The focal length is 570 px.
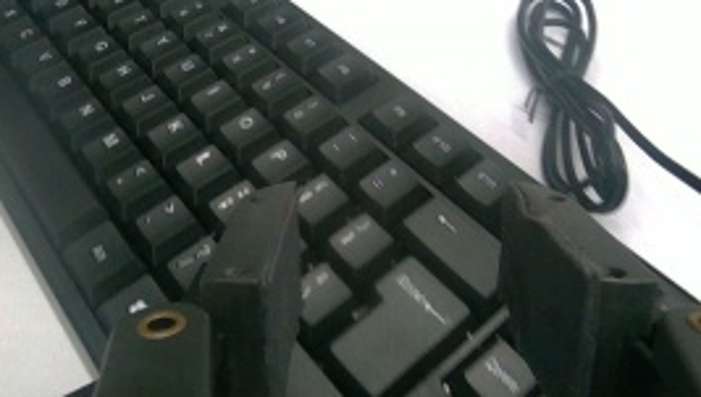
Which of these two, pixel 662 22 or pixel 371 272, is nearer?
pixel 371 272

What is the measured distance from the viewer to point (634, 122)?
8.38 inches

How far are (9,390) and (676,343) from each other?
0.164 meters

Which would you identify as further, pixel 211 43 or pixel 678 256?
pixel 211 43

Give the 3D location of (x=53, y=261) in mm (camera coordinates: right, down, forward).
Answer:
(-85, 18, 164)

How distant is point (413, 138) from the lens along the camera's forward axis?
7.20 inches

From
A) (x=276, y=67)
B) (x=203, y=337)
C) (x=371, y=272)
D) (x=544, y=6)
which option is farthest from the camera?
(x=544, y=6)

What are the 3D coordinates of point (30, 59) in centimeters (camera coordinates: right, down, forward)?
(-12.0, -5.2, 21.2)

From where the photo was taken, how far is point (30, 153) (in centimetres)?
18.6

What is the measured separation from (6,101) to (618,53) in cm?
23.8

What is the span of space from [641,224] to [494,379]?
0.085 metres

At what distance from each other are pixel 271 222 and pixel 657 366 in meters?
0.056

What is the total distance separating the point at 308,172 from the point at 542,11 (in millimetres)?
135

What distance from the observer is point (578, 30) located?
23.4 centimetres

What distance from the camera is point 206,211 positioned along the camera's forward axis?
0.168m

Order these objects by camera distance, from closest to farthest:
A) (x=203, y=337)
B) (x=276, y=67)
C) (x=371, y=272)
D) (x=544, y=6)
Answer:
(x=203, y=337) → (x=371, y=272) → (x=276, y=67) → (x=544, y=6)

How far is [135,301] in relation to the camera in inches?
5.93

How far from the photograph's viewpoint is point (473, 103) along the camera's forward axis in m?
0.220

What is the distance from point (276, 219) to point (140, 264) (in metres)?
0.084

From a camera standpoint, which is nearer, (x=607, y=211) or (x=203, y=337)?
(x=203, y=337)

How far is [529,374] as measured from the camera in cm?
13.3

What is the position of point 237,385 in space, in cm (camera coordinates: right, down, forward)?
(-1.5, 2.5, 7.7)

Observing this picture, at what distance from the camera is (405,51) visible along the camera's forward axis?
0.788 feet
